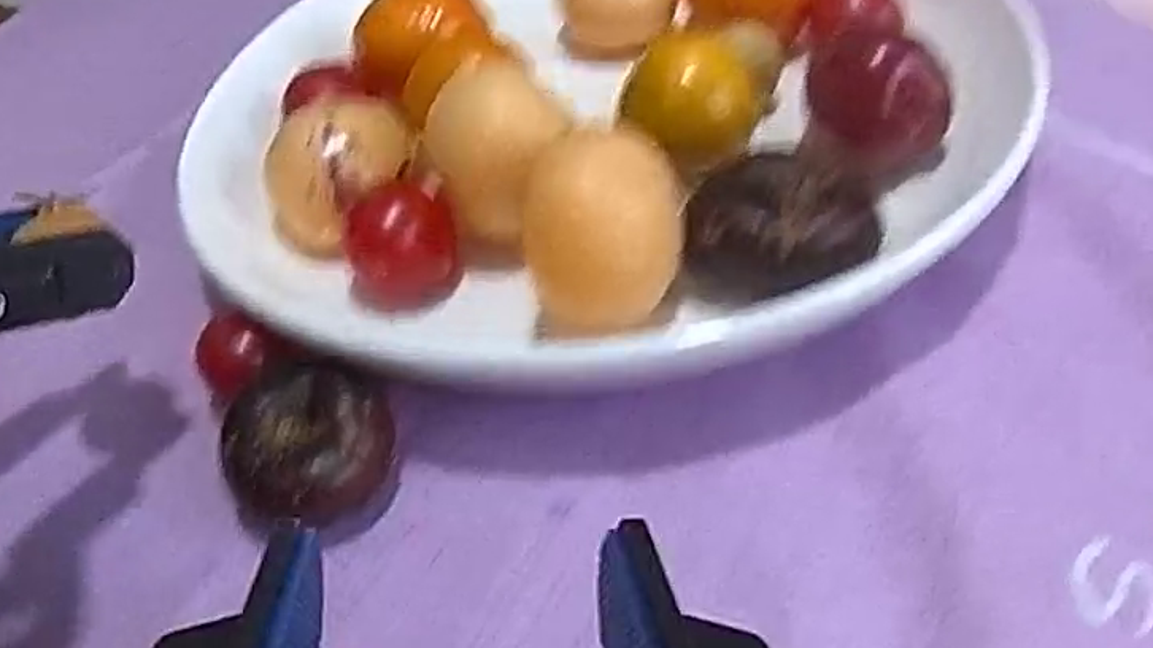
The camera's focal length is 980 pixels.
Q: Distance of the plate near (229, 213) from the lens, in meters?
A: About 0.275 meters.
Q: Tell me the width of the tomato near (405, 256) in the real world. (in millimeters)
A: About 28 millimeters.
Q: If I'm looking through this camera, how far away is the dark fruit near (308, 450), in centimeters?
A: About 21.2 centimeters.
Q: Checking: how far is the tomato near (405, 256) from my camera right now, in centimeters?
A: About 24.2 centimeters.
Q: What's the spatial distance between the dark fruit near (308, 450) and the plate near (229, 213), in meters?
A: About 0.092 meters.
